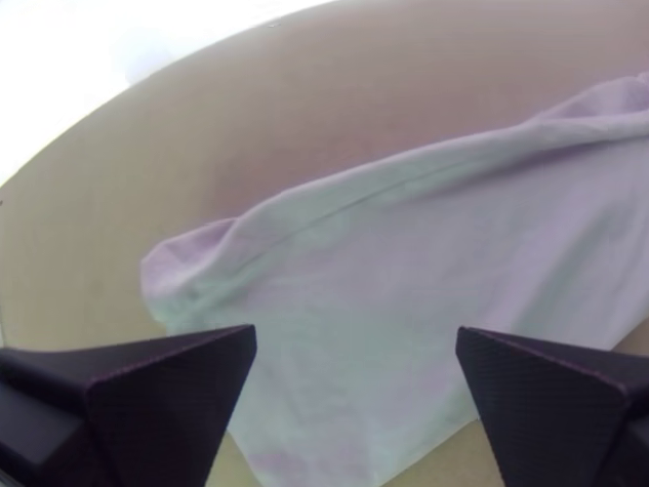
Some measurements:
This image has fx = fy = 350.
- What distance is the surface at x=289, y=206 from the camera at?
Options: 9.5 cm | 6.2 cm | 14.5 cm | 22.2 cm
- 22.2 cm
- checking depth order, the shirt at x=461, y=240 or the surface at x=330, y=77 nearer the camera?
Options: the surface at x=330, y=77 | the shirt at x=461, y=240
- the shirt at x=461, y=240
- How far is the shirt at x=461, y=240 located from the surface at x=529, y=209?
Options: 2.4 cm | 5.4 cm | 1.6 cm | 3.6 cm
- 5.4 cm
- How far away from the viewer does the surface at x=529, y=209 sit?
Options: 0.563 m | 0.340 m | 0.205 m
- 0.205 m
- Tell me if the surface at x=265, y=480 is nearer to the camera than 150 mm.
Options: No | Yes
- No
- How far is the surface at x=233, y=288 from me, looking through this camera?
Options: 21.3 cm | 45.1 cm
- 21.3 cm
